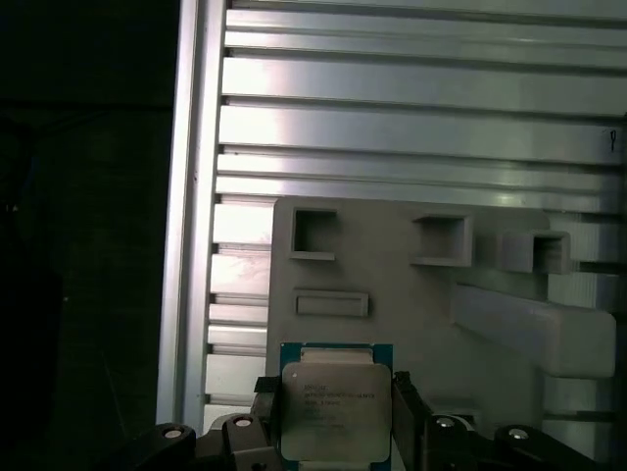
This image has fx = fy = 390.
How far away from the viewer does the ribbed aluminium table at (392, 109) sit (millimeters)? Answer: It's roughly 314 millimeters from the lens.
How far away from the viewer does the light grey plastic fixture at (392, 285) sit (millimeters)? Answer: It's roughly 304 millimeters from the lens.
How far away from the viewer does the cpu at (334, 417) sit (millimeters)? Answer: It's roughly 150 millimeters from the lens.
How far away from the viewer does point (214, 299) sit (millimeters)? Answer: It's roughly 313 millimeters from the lens.
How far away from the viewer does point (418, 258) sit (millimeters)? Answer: It's roughly 277 millimeters from the lens.
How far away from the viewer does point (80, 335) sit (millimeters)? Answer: It's roughly 1137 millimeters from the lens.
